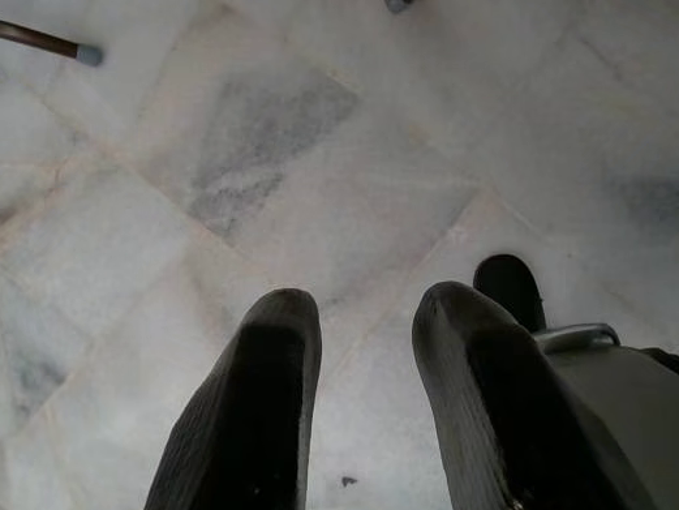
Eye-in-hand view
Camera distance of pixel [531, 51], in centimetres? 63.6 cm
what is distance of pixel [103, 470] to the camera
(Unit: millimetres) 752 mm
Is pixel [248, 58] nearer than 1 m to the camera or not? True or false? true
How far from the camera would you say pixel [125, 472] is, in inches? 29.3 in
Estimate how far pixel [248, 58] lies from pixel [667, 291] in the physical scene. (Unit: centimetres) 58.5 cm
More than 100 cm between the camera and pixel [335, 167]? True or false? false
